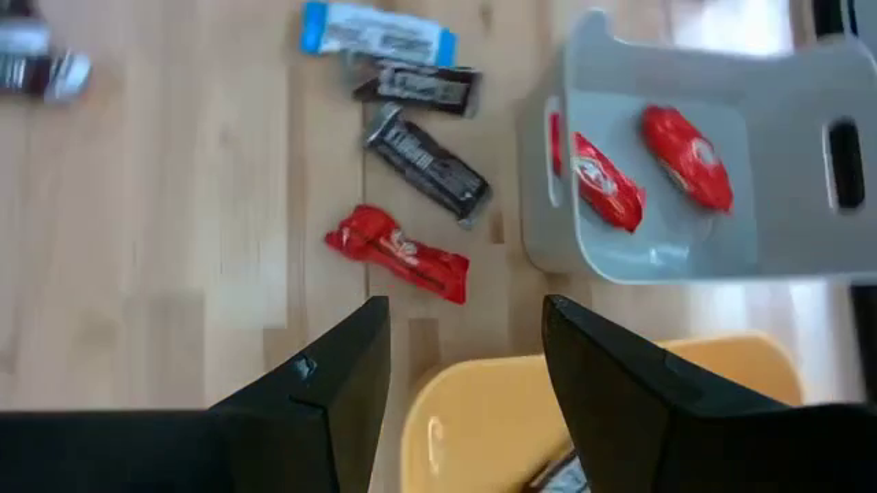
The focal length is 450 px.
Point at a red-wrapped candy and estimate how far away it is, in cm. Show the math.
Position in the image: (370, 240)
Opposite edges: (340, 223), (466, 276)
Size in pixels = sqrt((466 - 340)^2 + (276 - 223)^2) = 137 px
True size: about 7.6 cm
Distance from the camera = focal length * true size / size in pixels = 450 * 7.6 / 137 = 25.0 cm
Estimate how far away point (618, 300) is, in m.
0.293
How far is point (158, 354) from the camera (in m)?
0.236
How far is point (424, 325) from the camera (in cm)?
26.6
